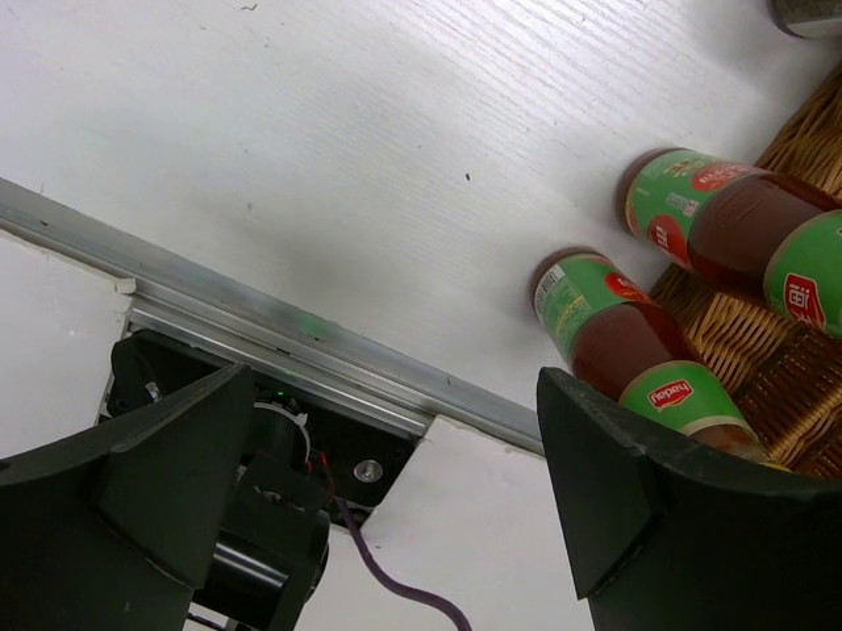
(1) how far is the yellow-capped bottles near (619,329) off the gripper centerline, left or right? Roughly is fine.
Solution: Right: 94 millimetres.
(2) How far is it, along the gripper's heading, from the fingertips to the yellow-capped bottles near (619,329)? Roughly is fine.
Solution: 56 millimetres.
